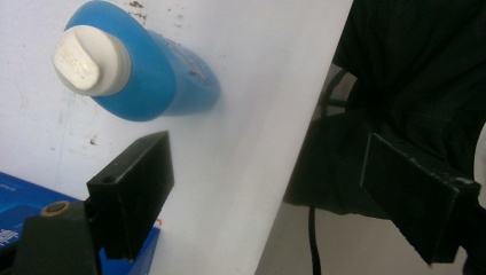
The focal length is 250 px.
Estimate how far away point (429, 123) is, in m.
0.344
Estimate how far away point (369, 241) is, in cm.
103.3
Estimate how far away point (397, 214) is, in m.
0.084
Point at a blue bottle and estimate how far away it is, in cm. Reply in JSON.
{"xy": [120, 65], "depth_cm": 11.8}
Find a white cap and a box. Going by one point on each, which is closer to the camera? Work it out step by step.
White cap: at (92, 62), depth ≈ 10.7 cm
Box: at (25, 197), depth ≈ 30.5 cm
Comparison: 10.7 < 30.5
Closer: white cap
